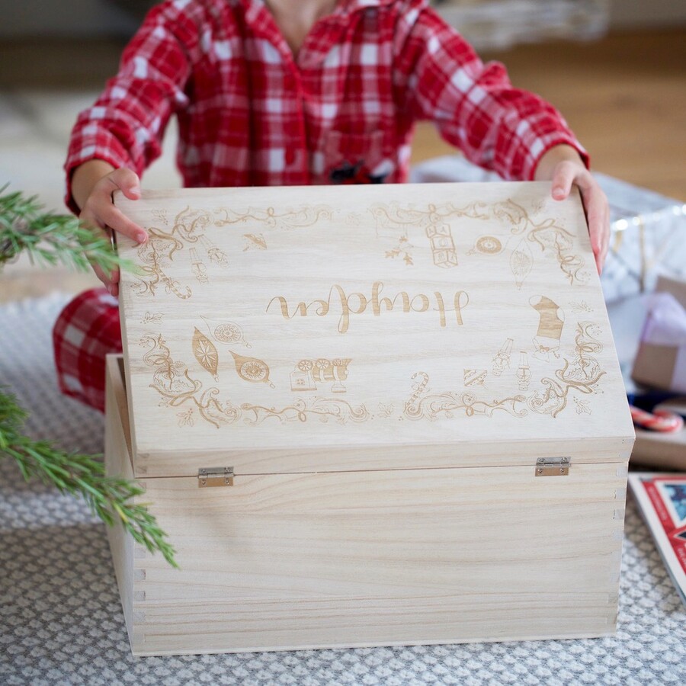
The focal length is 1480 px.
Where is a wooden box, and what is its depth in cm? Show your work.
Location: (369, 419)
Endpoints: (110, 396), (632, 442)
Apparent size = sqrt((632 - 110)^2 + (442 - 396)^2) = 524 px
Physical size ≈ 41.0 cm
Distance from the camera = focal length * physical size / apparent size = 1480 * 41.0 / 524 = 115.8 cm
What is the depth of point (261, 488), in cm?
112.4
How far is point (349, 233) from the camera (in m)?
1.204
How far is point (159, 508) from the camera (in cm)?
111.8
